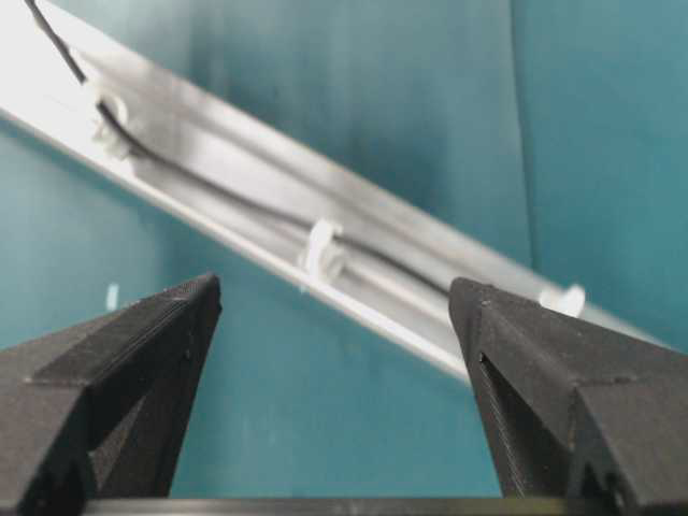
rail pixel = 355,264
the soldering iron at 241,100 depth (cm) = Not in frame.
